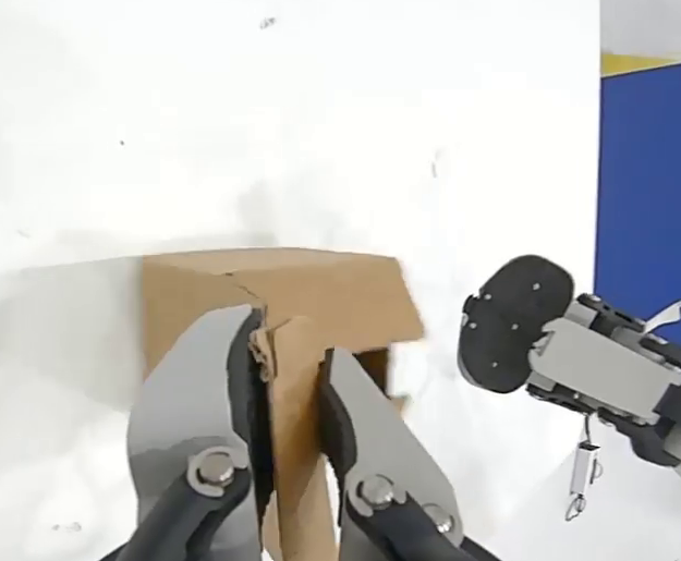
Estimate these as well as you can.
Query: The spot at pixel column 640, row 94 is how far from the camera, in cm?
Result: 93.4 centimeters
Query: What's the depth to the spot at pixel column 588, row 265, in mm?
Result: 612 millimeters
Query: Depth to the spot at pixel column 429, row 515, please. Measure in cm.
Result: 8.4 centimeters
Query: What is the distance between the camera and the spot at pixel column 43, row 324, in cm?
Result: 20.1 centimeters
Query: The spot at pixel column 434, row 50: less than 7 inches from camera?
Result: no
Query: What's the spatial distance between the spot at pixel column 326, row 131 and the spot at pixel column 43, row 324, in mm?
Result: 187 millimeters
